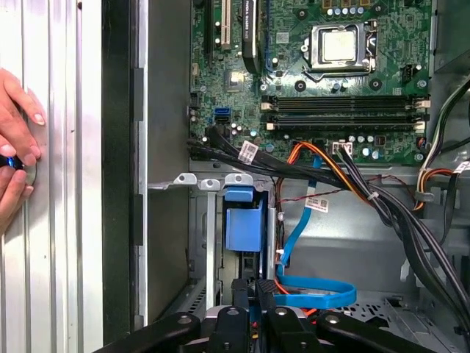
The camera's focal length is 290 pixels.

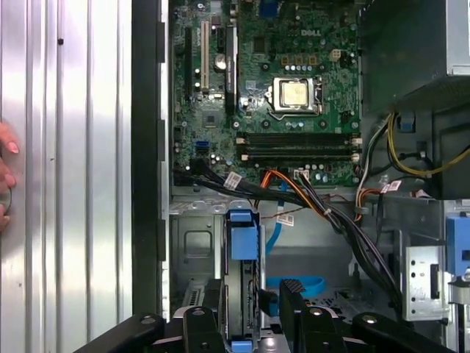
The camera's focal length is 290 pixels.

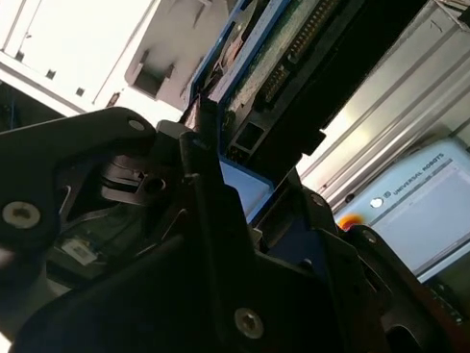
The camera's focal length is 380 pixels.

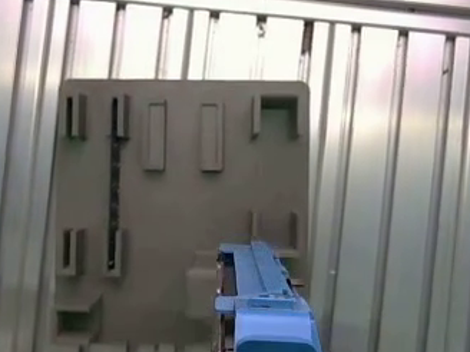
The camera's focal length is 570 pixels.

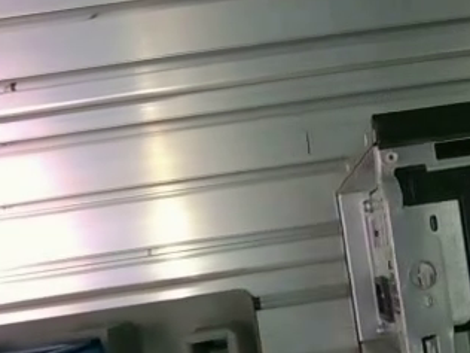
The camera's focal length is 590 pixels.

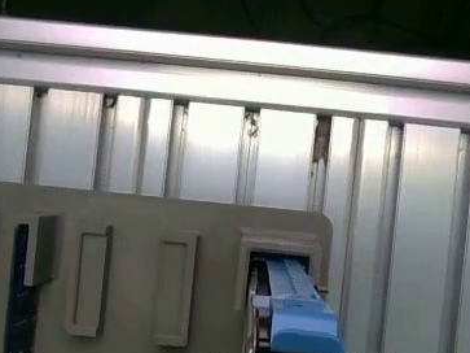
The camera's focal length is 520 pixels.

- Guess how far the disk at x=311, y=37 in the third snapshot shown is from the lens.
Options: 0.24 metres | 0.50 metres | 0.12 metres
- 0.12 metres
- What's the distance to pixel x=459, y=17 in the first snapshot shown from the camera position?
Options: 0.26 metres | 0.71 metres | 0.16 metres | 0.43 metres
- 0.26 metres
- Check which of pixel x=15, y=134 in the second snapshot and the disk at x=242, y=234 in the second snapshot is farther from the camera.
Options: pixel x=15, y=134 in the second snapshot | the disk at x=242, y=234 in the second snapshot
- pixel x=15, y=134 in the second snapshot
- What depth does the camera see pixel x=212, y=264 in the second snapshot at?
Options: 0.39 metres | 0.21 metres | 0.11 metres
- 0.39 metres
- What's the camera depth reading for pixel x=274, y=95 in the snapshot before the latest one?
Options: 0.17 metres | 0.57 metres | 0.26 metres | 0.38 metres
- 0.38 metres
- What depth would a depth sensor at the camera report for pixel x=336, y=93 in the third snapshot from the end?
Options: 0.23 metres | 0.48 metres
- 0.48 metres
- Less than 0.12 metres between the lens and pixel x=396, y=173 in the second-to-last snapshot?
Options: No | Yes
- No
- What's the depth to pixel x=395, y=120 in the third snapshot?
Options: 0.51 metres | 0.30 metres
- 0.51 metres
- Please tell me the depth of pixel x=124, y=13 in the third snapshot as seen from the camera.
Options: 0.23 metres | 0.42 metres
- 0.42 metres
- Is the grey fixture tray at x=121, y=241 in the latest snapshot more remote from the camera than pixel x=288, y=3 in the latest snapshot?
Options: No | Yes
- No
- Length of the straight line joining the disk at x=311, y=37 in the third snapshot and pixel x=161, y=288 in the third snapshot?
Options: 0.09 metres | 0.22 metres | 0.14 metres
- 0.09 metres
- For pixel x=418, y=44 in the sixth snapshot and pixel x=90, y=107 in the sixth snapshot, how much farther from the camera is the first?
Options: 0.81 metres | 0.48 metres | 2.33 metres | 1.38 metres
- 0.81 metres
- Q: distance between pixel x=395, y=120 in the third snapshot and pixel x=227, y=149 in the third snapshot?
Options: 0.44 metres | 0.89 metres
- 0.44 metres
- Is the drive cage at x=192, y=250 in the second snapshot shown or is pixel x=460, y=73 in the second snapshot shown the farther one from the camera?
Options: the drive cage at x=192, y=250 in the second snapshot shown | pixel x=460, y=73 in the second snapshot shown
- the drive cage at x=192, y=250 in the second snapshot shown
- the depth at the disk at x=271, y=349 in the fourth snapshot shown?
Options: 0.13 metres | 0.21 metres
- 0.13 metres
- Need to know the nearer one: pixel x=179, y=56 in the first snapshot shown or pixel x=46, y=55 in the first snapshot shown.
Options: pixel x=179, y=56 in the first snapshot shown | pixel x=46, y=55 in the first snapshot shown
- pixel x=179, y=56 in the first snapshot shown
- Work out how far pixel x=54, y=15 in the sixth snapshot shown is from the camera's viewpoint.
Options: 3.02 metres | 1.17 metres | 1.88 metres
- 1.17 metres
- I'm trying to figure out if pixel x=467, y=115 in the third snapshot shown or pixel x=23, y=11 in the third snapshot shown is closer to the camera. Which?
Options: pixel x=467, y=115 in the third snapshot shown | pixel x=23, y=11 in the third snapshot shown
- pixel x=23, y=11 in the third snapshot shown
